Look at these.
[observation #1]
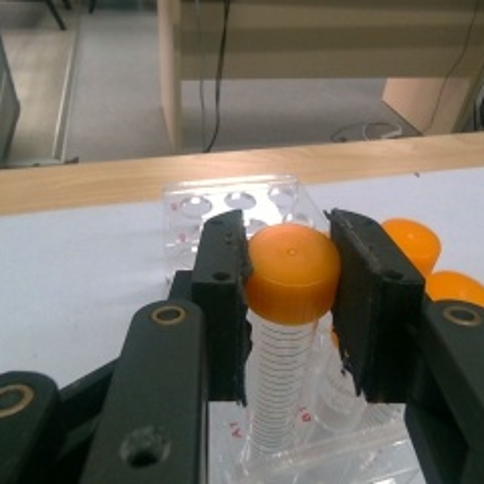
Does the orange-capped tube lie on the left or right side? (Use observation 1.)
right
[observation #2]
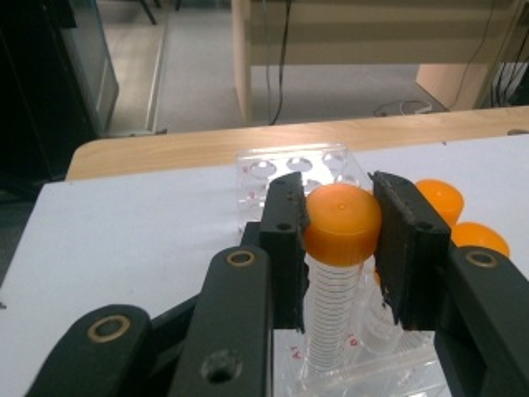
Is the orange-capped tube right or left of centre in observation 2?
right
